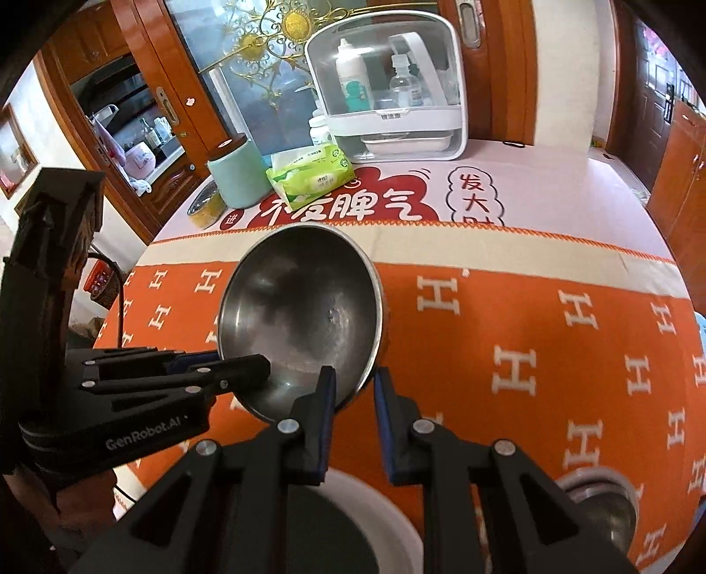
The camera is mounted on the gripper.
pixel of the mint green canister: [236, 177]
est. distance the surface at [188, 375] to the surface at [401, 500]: 0.193 meters.
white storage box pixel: [388, 84]
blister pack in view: No.
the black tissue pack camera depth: No black tissue pack visible.
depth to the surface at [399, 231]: 0.350 meters.
